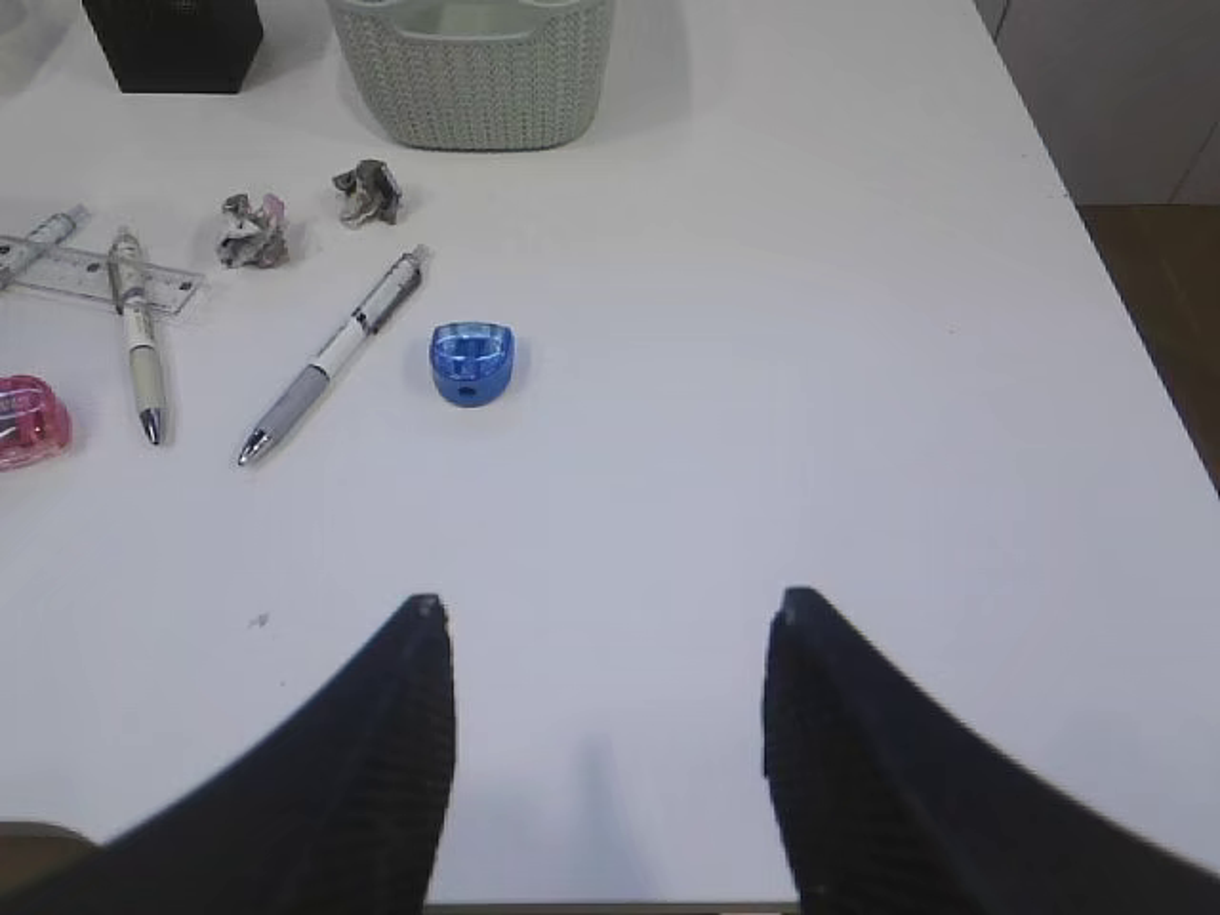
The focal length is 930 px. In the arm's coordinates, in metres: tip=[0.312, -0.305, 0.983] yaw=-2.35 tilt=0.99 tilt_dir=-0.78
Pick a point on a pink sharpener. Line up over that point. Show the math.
Pink sharpener: pixel (35, 424)
Going straight down, the gripper lands at: (587, 857)
Error right in the picture ≈ -0.232 m
Error up in the picture ≈ 0.171 m
Picture right, in the arm's axes = (cos(yaw), sin(yaw)) = (cos(-2.35), sin(-2.35)) = (-0.703, -0.711)
Picture up, in the arm's axes = (-sin(yaw), cos(yaw)) = (0.711, -0.703)
Move = error right × picture right + error up × picture up = -0.232 × (-0.703, -0.711) + 0.171 × (0.711, -0.703) = (0.285, 0.045) m
New position = tip + move = (0.312, -0.305) + (0.285, 0.045) = (0.597, -0.260) m
Length of the move = √(0.285² + 0.045²) = 0.289 m
Lined up before the move (within 0.02 m)? 0.289 ≥ 0.02, so no
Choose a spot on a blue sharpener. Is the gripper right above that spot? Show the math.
Blue sharpener: pixel (471, 353)
Going straight down, the gripper lands at: (587, 857)
Error right in the picture ≈ -0.052 m
Error up in the picture ≈ 0.210 m
Picture right, in the arm's axes = (cos(yaw), sin(yaw)) = (cos(-2.35), sin(-2.35)) = (-0.703, -0.711)
Picture up, in the arm's axes = (-sin(yaw), cos(yaw)) = (0.711, -0.703)
Move = error right × picture right + error up × picture up = -0.052 × (-0.703, -0.711) + 0.210 × (0.711, -0.703) = (0.186, -0.111) m
New position = tip + move = (0.312, -0.305) + (0.186, -0.111) = (0.498, -0.416) m
Length of the move = √(0.186² + (-0.111)²) = 0.217 m
Lined up (within 0.02 m)? 0.217 ≥ 0.02, so no
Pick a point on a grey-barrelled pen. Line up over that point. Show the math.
Grey-barrelled pen: pixel (405, 277)
Going straight down, the gripper lands at: (587, 857)
Error right in the picture ≈ -0.090 m
Error up in the picture ≈ 0.266 m
Picture right, in the arm's axes = (cos(yaw), sin(yaw)) = (cos(-2.35), sin(-2.35)) = (-0.703, -0.711)
Picture up, in the arm's axes = (-sin(yaw), cos(yaw)) = (0.711, -0.703)
Move = error right × picture right + error up × picture up = -0.090 × (-0.703, -0.711) + 0.266 × (0.711, -0.703) = (0.252, -0.123) m
New position = tip + move = (0.312, -0.305) + (0.252, -0.123) = (0.564, -0.428) m
Length of the move = √(0.252² + (-0.123)²) = 0.280 m
Lined up before the move (within 0.02 m)? 0.280 ≥ 0.02, so no
